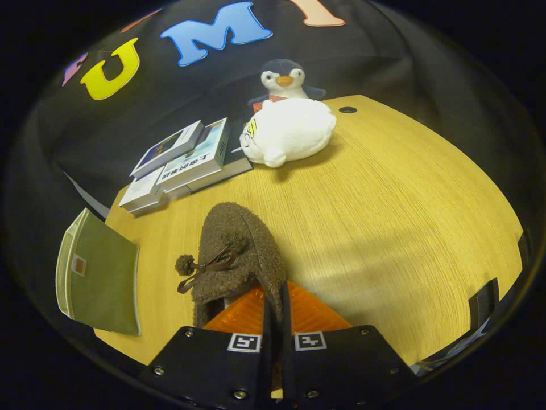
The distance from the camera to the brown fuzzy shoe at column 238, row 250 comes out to 14 centimetres.
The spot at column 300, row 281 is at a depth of 21 centimetres.
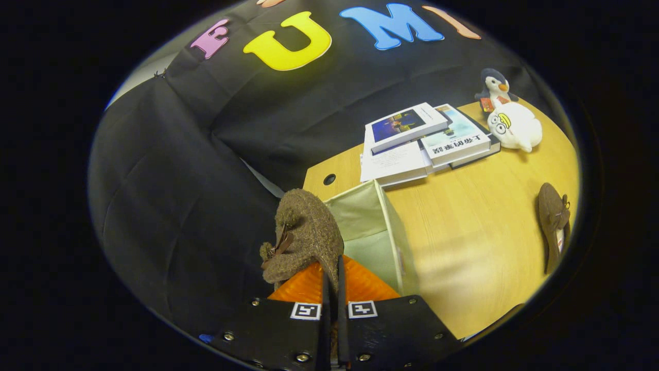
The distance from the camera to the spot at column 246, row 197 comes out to 81 centimetres.
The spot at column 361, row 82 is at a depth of 51 centimetres.
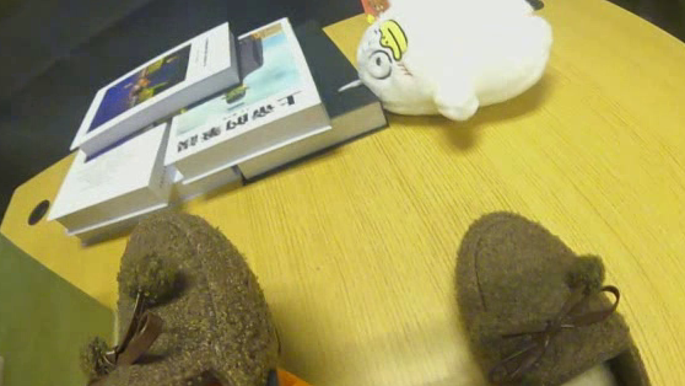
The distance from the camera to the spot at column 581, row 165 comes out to 31 centimetres.
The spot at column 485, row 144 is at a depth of 35 centimetres.
